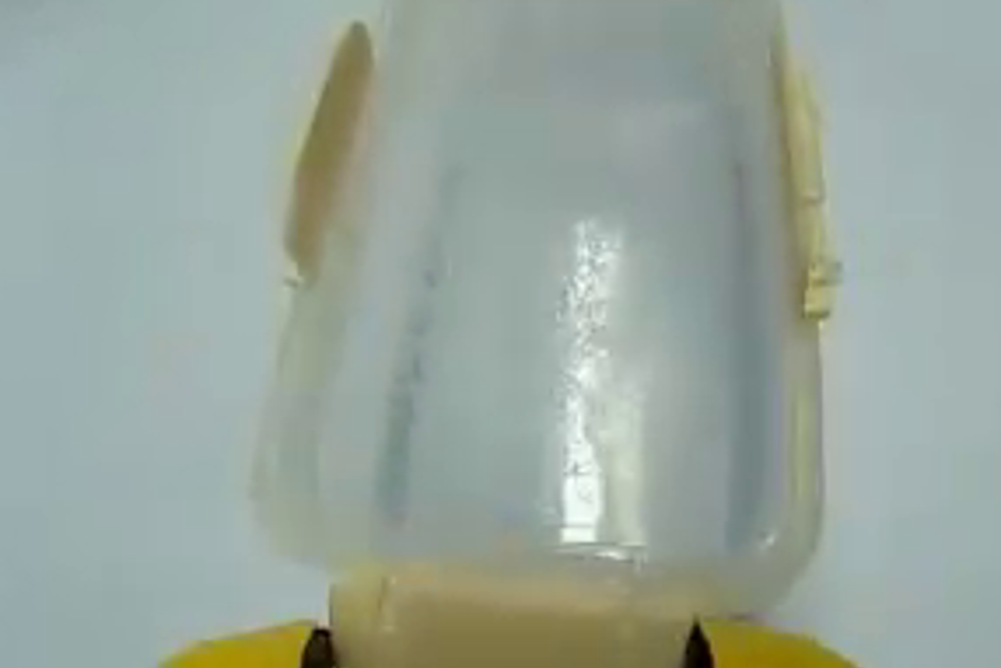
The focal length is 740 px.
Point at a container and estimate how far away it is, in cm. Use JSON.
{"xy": [544, 424], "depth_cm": 18.6}
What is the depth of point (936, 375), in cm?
20.4
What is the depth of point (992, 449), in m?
0.190
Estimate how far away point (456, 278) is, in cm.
20.9
